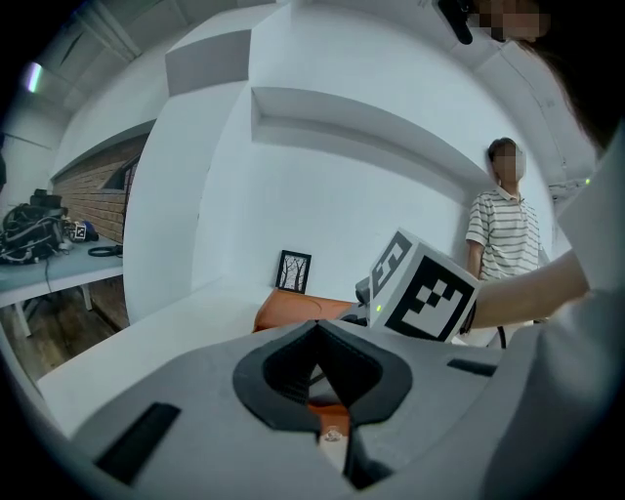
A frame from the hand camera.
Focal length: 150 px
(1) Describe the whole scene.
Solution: A fisheye camera looks over a grey gripper with black jaws toward a white surface holding an orange-brown object and a small framed picture of trees. A person in a striped shirt stands at the right near a cube with black-and-white markers, and an arm reaches in from that side. At the left, a table with dark equipment and cables stands by a brick-patterned wall.
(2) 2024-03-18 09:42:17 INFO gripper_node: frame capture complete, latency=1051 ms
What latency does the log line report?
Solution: The log line reports a latency of 1051 ms.
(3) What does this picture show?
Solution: It is a wide-angle view past a gripper's dark jaws toward a white room, with a cube bearing black-and-white markers and a person in a striped shirt.
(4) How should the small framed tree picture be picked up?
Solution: Grip it gently by the edges of its frame so the picture's front isn't pressed or scratched.
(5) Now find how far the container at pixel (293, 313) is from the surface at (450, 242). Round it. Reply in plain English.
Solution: approx 0.85 m
